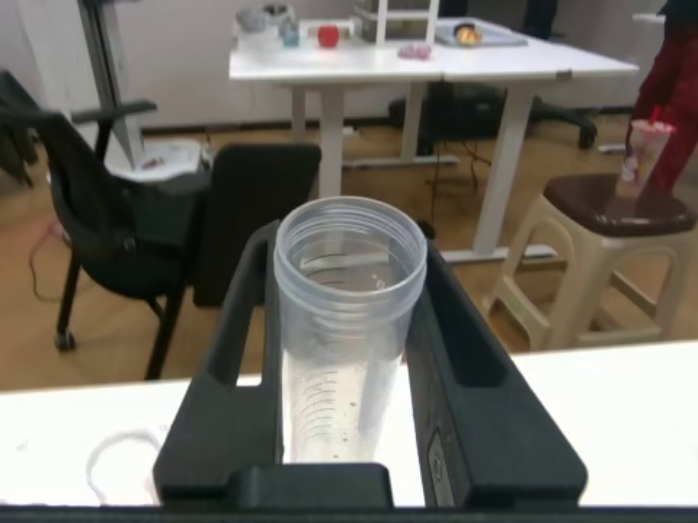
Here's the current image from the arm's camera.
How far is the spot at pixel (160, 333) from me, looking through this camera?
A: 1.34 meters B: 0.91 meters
B
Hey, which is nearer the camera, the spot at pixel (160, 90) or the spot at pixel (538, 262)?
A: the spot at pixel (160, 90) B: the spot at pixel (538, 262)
B
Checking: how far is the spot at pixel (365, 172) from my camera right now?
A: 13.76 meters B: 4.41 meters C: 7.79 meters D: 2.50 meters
D
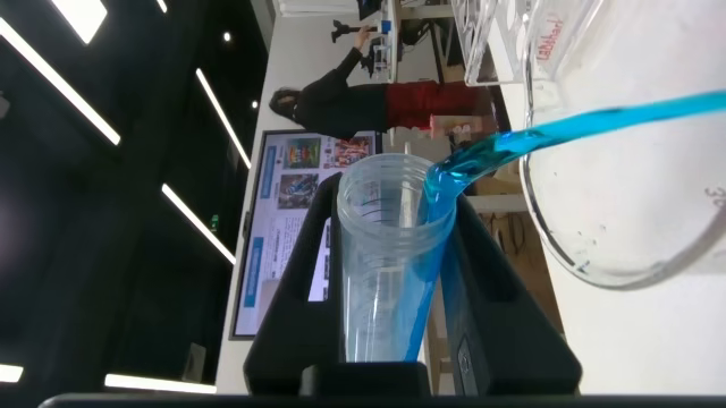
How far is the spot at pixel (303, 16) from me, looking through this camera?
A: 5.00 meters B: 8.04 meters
A
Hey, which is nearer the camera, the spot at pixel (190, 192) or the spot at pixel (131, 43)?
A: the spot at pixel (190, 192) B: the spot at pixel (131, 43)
B
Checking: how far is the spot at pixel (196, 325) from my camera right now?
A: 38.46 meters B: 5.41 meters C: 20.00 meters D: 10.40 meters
B
